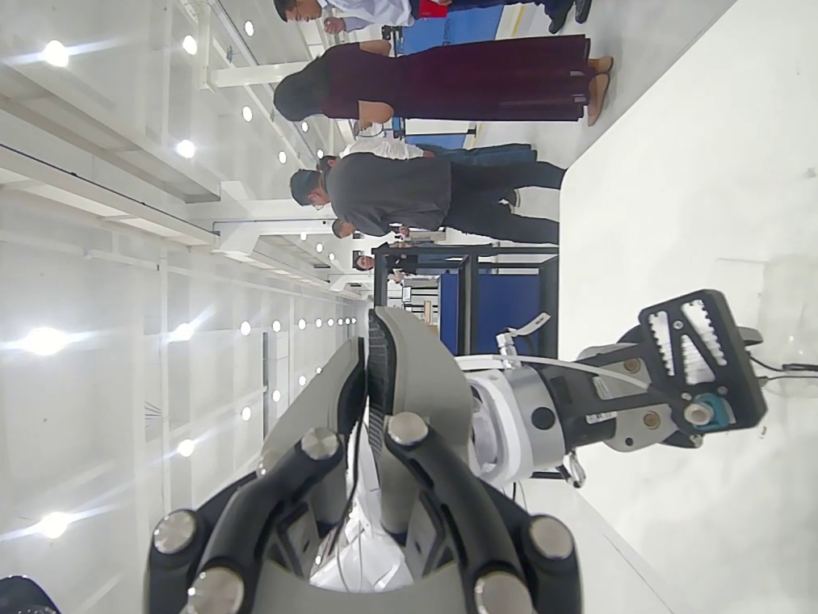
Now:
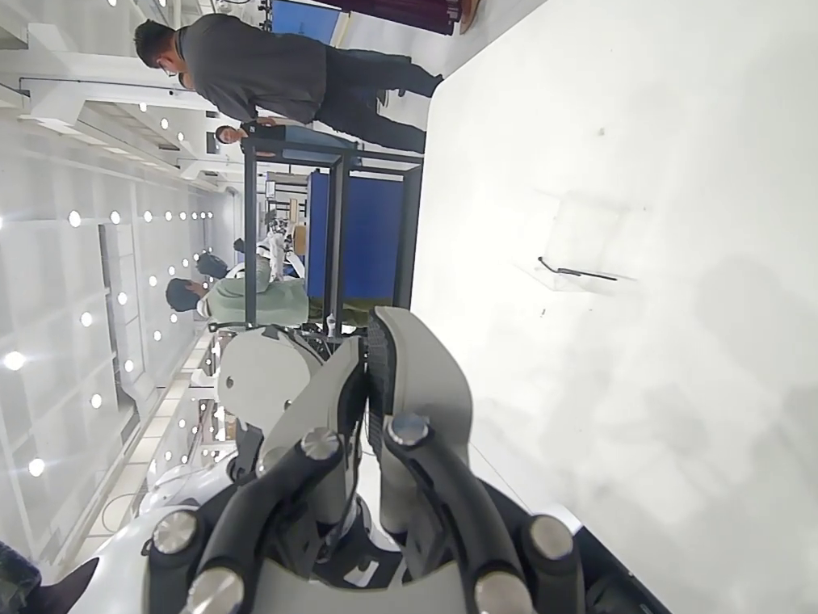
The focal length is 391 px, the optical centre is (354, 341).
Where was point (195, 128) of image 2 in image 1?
[344, 248]
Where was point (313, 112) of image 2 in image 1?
[440, 220]
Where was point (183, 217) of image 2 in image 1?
[331, 324]
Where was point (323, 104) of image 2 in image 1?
[449, 211]
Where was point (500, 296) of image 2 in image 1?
hidden
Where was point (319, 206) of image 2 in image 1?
[449, 305]
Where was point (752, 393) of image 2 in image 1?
out of view
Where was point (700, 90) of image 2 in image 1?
out of view
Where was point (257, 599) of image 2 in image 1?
on the gripper
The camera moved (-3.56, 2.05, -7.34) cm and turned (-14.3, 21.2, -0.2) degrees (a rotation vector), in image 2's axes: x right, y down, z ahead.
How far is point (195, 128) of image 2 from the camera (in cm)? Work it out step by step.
Same point in image 1: (344, 248)
Lens distortion: too large to triangulate
Depth by eye ≈ 517.9 cm
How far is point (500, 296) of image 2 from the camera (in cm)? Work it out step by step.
Same point in image 1: hidden, so can't triangulate
Depth by eye ≈ 56.6 cm
